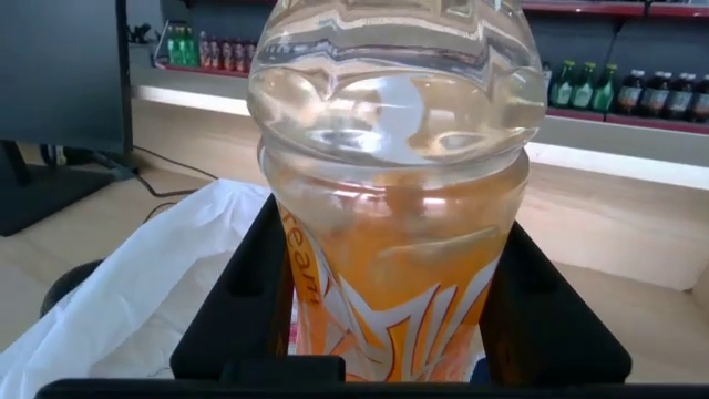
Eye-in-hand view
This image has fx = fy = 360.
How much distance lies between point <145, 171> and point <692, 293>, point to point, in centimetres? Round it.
84 centimetres

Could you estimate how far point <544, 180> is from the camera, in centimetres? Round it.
44 centimetres

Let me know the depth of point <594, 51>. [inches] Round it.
65 inches

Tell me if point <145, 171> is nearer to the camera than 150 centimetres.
Yes

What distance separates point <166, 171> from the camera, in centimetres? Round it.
66 centimetres

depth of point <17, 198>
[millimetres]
535 millimetres

